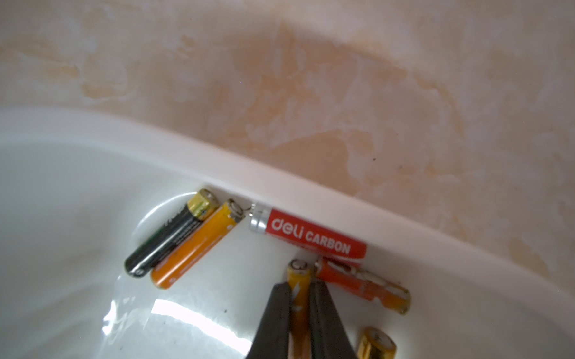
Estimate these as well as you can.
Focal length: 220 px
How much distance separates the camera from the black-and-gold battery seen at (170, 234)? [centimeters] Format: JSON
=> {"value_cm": 9.0}
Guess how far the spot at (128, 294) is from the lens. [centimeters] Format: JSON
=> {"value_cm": 9.8}
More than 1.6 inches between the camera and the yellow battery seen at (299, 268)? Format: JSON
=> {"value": true}
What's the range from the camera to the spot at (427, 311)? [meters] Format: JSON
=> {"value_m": 0.101}
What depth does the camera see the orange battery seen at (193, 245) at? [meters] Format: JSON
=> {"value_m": 0.089}
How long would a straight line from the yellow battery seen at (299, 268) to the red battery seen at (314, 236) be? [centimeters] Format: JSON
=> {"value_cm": 1.6}
